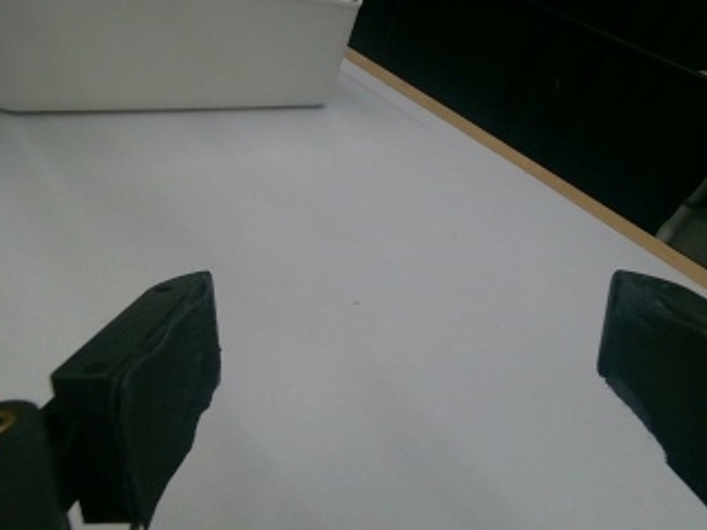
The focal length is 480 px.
[INFO] the spot at pixel [259, 102] vs the spot at pixel [27, 168] closest: the spot at pixel [27, 168]
[INFO] Euclidean distance the spot at pixel [151, 447] to the spot at pixel [469, 314]: 23 cm
[INFO] farther of the spot at pixel [613, 232] and the spot at pixel [469, 314]: the spot at pixel [613, 232]
[INFO] camera depth of the spot at pixel [151, 447]: 7 cm
[INFO] range to the spot at pixel [436, 352]: 24 cm
[INFO] distance the spot at pixel [259, 102] to the spot at pixel [613, 232]: 32 cm
